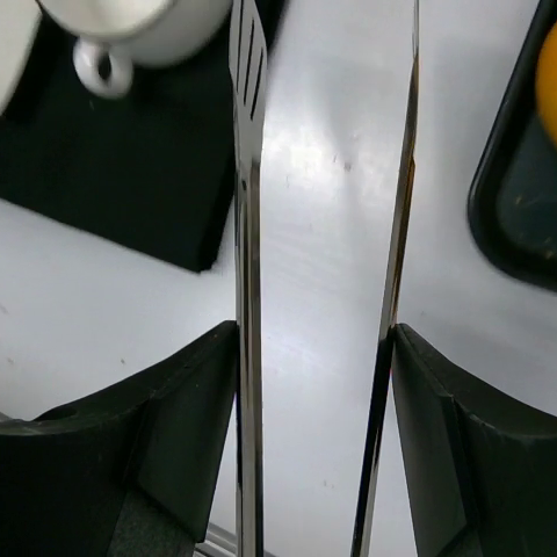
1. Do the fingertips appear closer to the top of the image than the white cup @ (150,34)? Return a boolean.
false
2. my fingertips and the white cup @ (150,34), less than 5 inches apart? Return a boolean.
false
